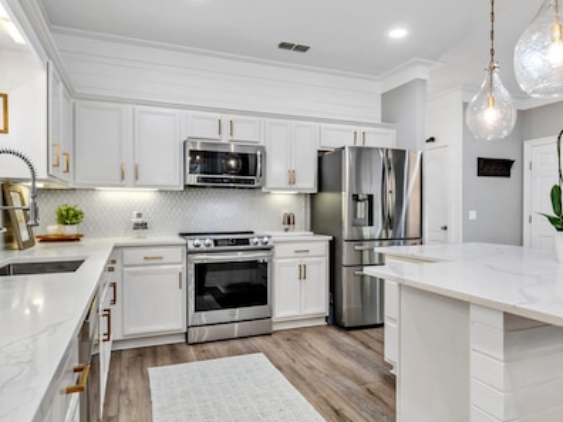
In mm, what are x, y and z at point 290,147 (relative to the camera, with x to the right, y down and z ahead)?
(115, -674, 4531)

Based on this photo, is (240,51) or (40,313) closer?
(40,313)

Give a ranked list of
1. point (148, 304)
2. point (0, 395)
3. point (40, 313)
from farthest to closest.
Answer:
point (148, 304)
point (40, 313)
point (0, 395)

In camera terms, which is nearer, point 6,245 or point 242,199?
point 6,245

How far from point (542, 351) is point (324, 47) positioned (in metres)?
3.56

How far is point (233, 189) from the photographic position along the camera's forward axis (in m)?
4.63

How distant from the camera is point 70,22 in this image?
12.8 ft

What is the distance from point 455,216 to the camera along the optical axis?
5470 mm

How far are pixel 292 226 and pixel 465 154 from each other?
254 cm

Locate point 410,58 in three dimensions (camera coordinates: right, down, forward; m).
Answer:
(1.37, -1.61, 4.41)

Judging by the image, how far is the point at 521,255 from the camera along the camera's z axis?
253 cm

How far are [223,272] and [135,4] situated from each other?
2.31 metres

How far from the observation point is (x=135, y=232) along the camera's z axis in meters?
4.28

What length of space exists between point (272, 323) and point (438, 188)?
10.1ft

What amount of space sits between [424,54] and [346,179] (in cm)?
153

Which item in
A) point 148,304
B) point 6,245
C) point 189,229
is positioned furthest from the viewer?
point 189,229

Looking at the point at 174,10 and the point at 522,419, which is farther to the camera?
the point at 174,10

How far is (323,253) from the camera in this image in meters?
4.38

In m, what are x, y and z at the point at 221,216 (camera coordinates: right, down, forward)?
(-0.61, 0.06, 4.59)

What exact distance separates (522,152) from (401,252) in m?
3.91

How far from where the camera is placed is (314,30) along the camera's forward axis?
384 cm

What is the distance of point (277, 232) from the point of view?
15.7 ft

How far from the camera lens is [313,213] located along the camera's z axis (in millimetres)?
4877
